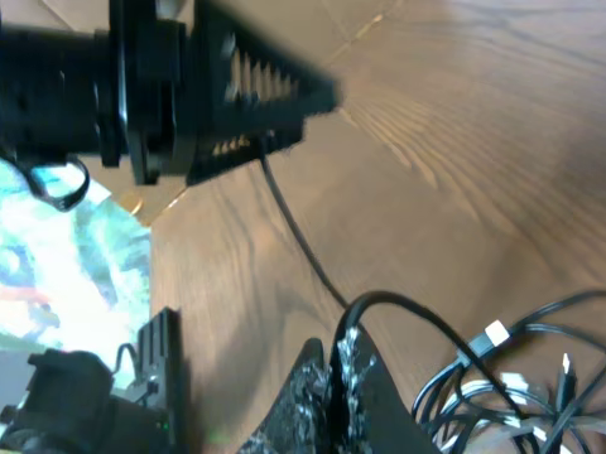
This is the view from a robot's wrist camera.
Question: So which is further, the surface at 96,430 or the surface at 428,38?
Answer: surface at 428,38

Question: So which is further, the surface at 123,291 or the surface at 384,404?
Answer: surface at 123,291

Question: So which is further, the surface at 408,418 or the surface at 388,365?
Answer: surface at 388,365

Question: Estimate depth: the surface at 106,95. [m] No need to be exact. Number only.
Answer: 0.17

